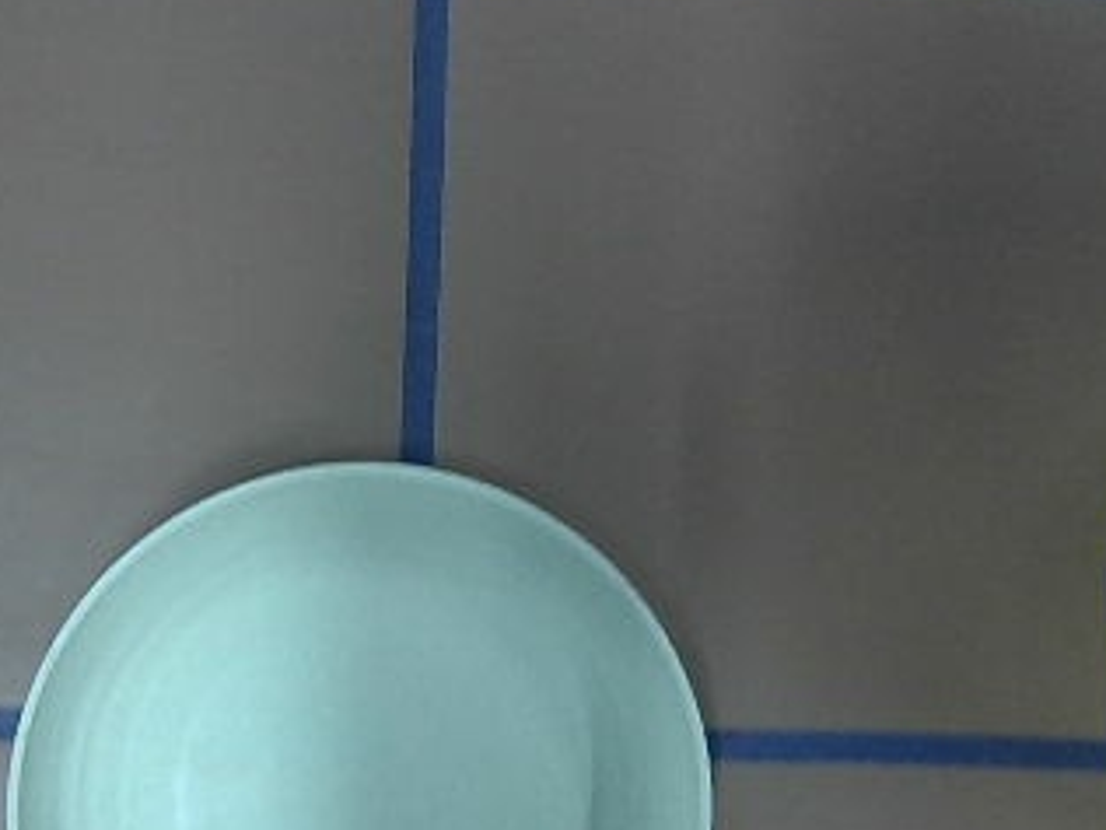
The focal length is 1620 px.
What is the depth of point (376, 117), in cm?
47.8
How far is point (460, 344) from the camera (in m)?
0.484
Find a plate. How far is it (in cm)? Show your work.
Pixel: (365, 768)
Endpoints: (8, 808), (708, 808)
Apparent size = 708 - 8 = 700 px
Actual size ~ 20.1 cm
Depth = focal length * actual size / apparent size = 1620 * 20.1 / 700 = 46.5 cm
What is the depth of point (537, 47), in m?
0.481
